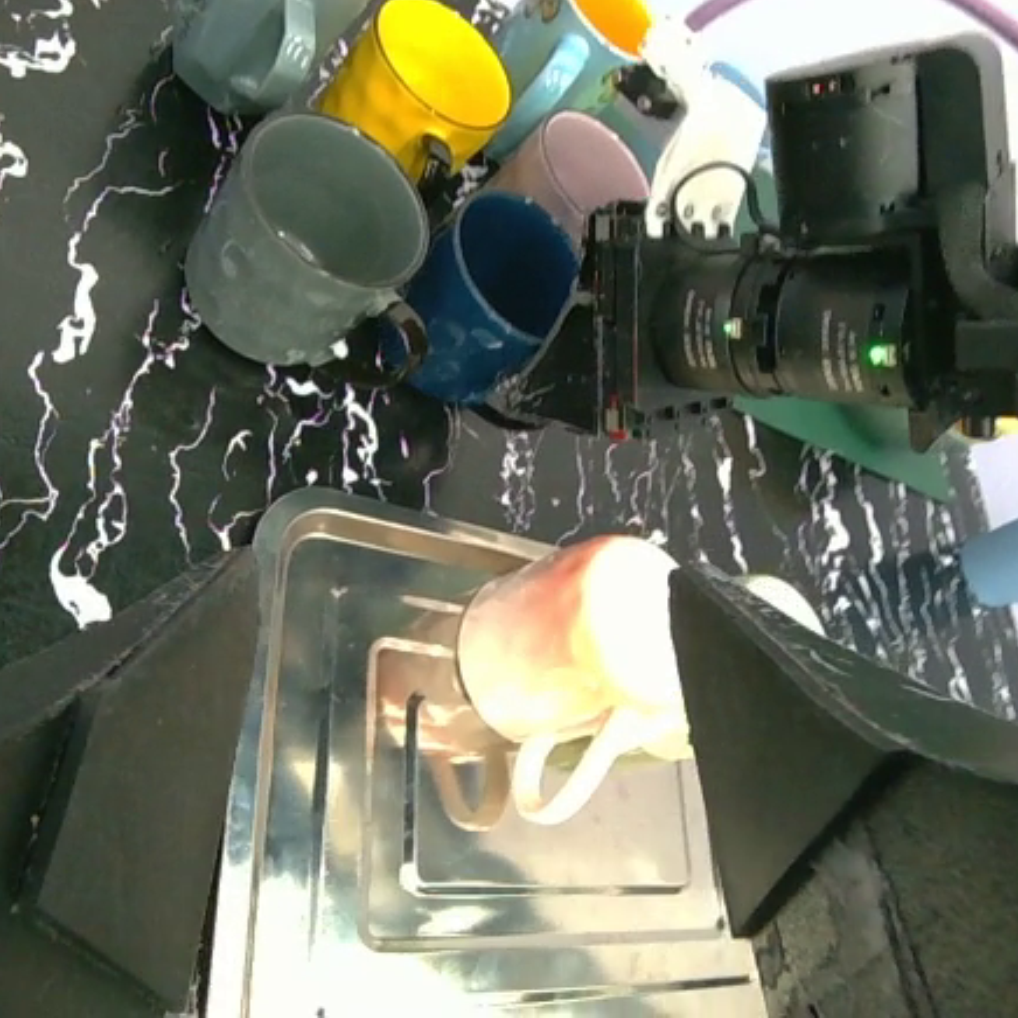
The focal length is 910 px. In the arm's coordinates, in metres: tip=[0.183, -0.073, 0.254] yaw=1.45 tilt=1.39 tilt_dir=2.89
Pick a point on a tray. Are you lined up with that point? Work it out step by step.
Tray: pixel (363, 902)
Spot straight below the gripper: (89, 774)
Error right in the picture ≈ 0.116 m
Error up in the picture ≈ -0.040 m
Picture right, in the arm's axes = (cos(yaw), sin(yaw)) = (cos(1.45), sin(1.45)) = (0.121, 0.993)
Picture up, in the arm's axes = (-sin(yaw), cos(yaw)) = (-0.993, 0.121)
Move = error right · picture right + error up · picture up = 0.116 · (0.121, 0.993) + (-0.040) · (-0.993, 0.121) = (0.054, 0.110) m
Goal = tip + move = (0.183, -0.073) + (0.054, 0.110) = (0.237, 0.037) m
Length of the move = √(0.054² + 0.110²) = 0.123 m
Lined up (within 0.02 m)? 0.123 ≥ 0.02, so no
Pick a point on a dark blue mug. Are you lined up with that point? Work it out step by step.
Dark blue mug: pixel (507, 241)
Spot straight below the gripper: (89, 774)
Error right in the picture ≈ 0.146 m
Error up in the picture ≈ 0.280 m
Picture right, in the arm's axes = (cos(yaw), sin(yaw)) = (cos(1.45), sin(1.45)) = (0.121, 0.993)
Picture up, in the arm's axes = (-sin(yaw), cos(yaw)) = (-0.993, 0.121)
Move = error right · picture right + error up · picture up = 0.146 · (0.121, 0.993) + 0.280 · (-0.993, 0.121) = (-0.260, 0.179) m
Goal = tip + move = (0.183, -0.073) + (-0.260, 0.179) = (-0.077, 0.106) m
Length of the move = √((-0.260)² + 0.179²) = 0.316 m
Lined up (within 0.02 m)? 0.316 ≥ 0.02, so no
